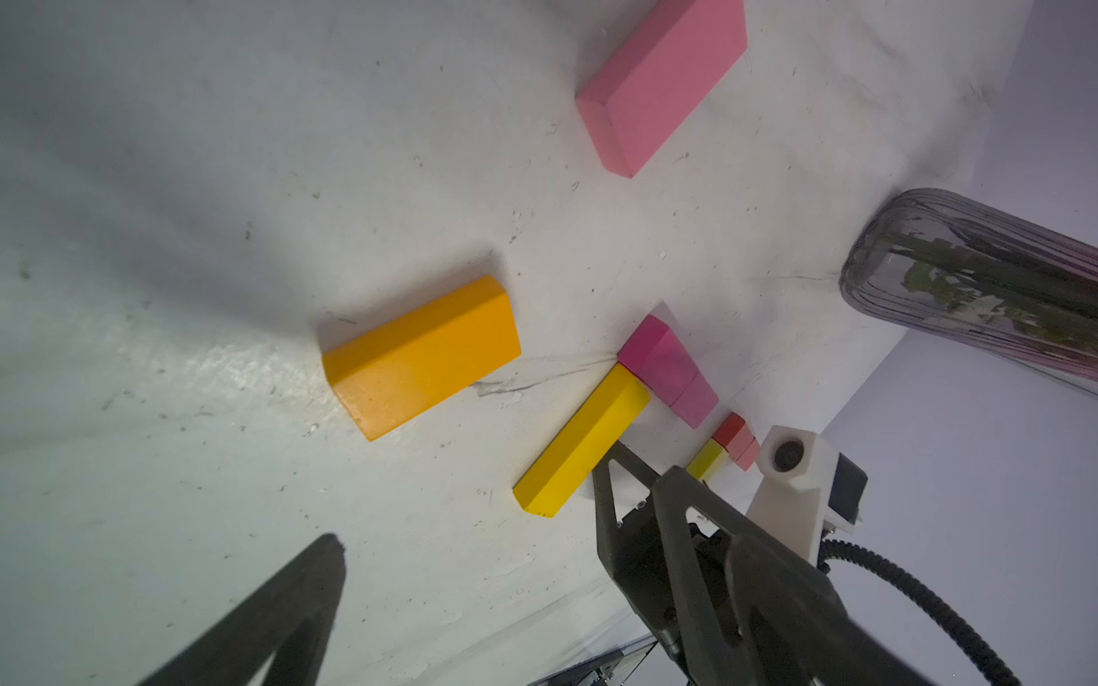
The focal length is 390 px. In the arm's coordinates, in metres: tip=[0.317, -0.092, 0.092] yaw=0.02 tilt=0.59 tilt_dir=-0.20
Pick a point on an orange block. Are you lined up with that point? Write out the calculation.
Orange block: at (422, 355)
Going straight down, the gripper lands at: (447, 406)
Gap right in the image ≈ -0.005 m
Gap up in the image ≈ 0.023 m
Image right, in the arm's axes = (cos(yaw), sin(yaw)) = (cos(0.02), sin(0.02)) = (1.000, 0.020)
Image up, in the arm's axes = (-sin(yaw), cos(yaw)) = (-0.020, 1.000)
Move = gap right · image right + gap up · image up = -0.005 · (1.000, 0.020) + 0.023 · (-0.020, 1.000) = (-0.005, 0.023) m
Goal = tip + move = (0.317, -0.092) + (-0.005, 0.023) = (0.312, -0.069) m
Length of the move = √((-0.005)² + 0.023²) = 0.024 m
Lined up (within 0.02 m)? 0.024 ≥ 0.02, so no
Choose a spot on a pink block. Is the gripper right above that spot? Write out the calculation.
Pink block: at (659, 76)
Going straight down, the gripper lands at: (447, 406)
Gap right in the image ≈ 0.082 m
Gap up in the image ≈ 0.090 m
Image right, in the arm's axes = (cos(yaw), sin(yaw)) = (cos(0.02), sin(0.02)) = (1.000, 0.020)
Image up, in the arm's axes = (-sin(yaw), cos(yaw)) = (-0.020, 1.000)
Move = gap right · image right + gap up · image up = 0.082 · (1.000, 0.020) + 0.090 · (-0.020, 1.000) = (0.080, 0.092) m
Goal = tip + move = (0.317, -0.092) + (0.080, 0.092) = (0.397, 0.000) m
Length of the move = √(0.080² + 0.092²) = 0.122 m
Lined up (within 0.02 m)? 0.122 ≥ 0.02, so no
